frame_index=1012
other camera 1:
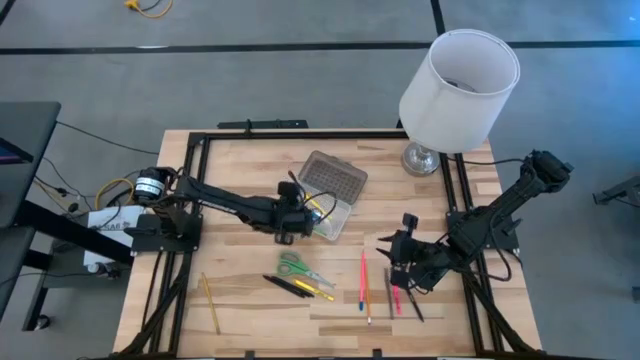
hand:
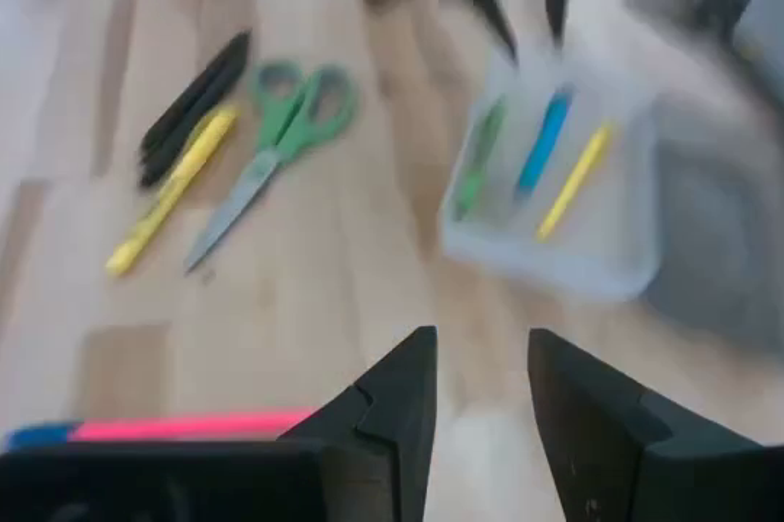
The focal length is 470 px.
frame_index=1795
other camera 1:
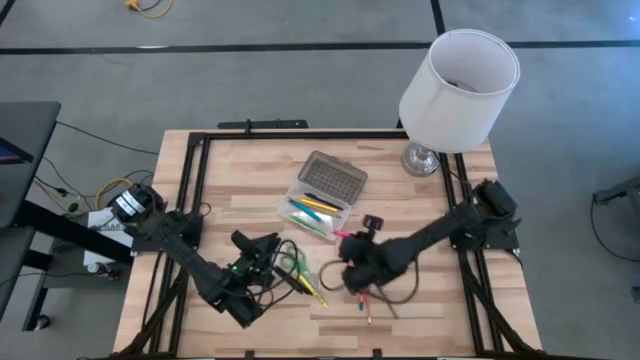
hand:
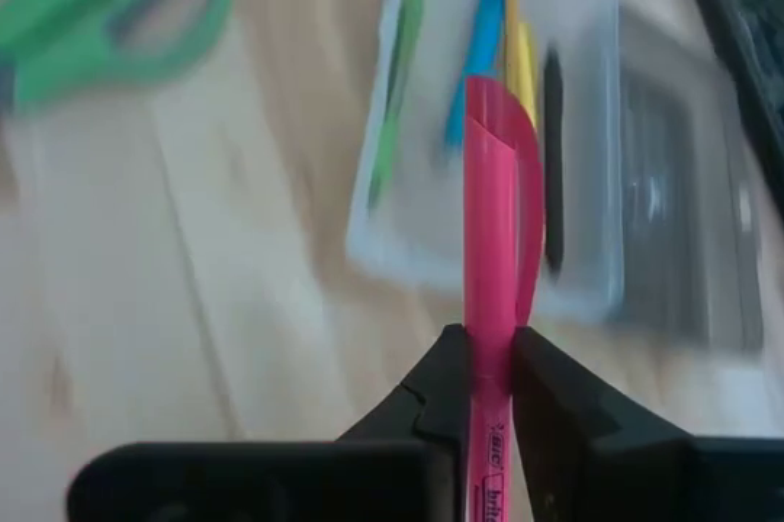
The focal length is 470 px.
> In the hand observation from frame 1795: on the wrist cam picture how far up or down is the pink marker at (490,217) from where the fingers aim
up by 3.1 cm
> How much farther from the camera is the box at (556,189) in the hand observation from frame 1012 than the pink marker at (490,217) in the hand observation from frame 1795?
25.1 cm
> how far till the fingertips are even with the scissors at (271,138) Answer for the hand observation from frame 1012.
22.6 cm
